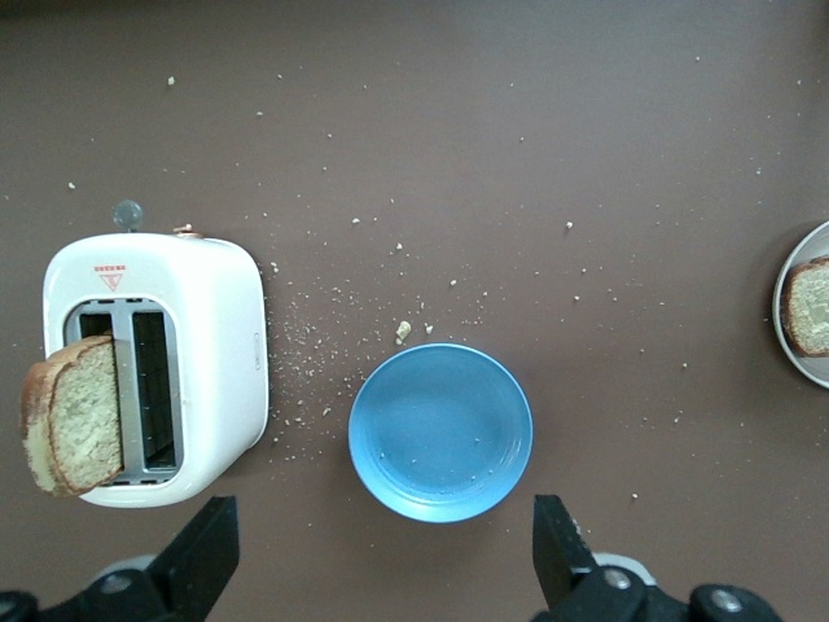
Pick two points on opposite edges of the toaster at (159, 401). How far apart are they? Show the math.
Physical span ≈ 21.6 cm
Opposite edges: (148, 233), (166, 505)
Apparent span = √((166 - 148)² + (505 - 233)²) = 273 px
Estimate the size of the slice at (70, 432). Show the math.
Physical span ≈ 10.3 cm
Opposite edges: (65, 347), (75, 494)
Apparent span = √((75 - 65)² + (494 - 347)²) = 147 px
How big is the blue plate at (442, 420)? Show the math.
Physical span ≈ 19.6 cm
Opposite edges: (349, 432), (531, 432)
Apparent span = 531 - 349 = 182 px
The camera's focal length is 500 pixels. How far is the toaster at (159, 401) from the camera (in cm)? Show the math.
Distance from the camera = focal length × physical span / apparent span = 500 × 21.6 / 273 = 39.6 cm
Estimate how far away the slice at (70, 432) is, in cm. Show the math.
Distance from the camera = focal length × physical span / apparent span = 500 × 10.3 / 147 = 35.0 cm
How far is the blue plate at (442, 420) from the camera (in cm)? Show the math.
Distance from the camera = focal length × physical span / apparent span = 500 × 19.6 / 182 = 53.8 cm
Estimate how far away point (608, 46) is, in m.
0.527
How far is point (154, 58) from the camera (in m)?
0.522
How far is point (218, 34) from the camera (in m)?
0.521
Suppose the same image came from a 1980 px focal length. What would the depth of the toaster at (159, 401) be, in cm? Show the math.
Distance from the camera = focal length × physical span / apparent span = 1980 × 21.6 / 273 = 156.7 cm
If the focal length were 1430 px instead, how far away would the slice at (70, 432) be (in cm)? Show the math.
Distance from the camera = focal length × physical span / apparent span = 1430 × 10.3 / 147 = 100.2 cm
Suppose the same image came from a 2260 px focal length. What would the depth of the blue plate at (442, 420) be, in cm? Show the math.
Distance from the camera = focal length × physical span / apparent span = 2260 × 19.6 / 182 = 243.4 cm
